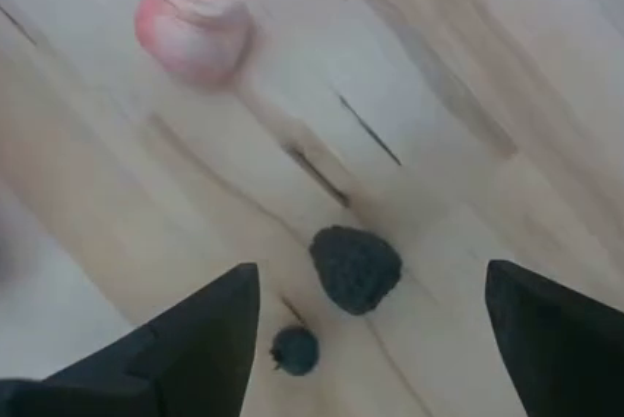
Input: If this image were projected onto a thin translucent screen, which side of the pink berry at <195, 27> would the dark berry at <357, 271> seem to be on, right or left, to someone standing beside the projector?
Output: right
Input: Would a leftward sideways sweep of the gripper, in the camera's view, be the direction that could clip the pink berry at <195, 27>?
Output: yes
